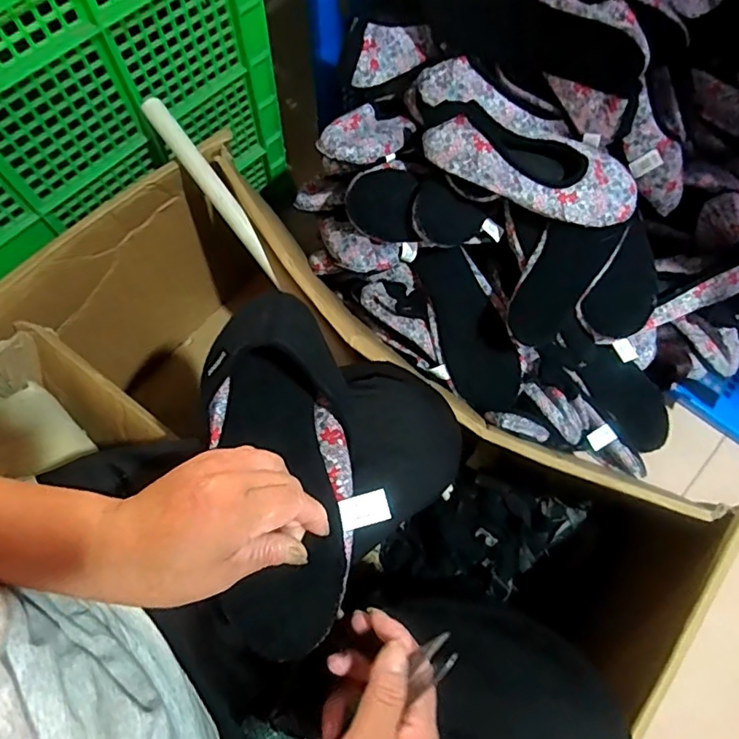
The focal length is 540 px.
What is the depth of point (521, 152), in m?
0.607
